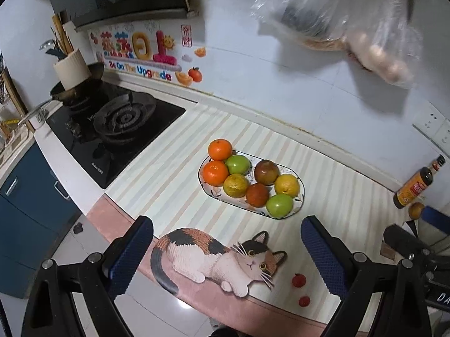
- The green apple — how wide is it in reality? Report lengths in centimeters.
- 6.5 cm
- Depth estimate for the oval plate, please. Report lengths in centimeters.
- 45.5 cm
- How far back from the lens is the green apple? Report lengths in centimeters.
- 40.1 cm
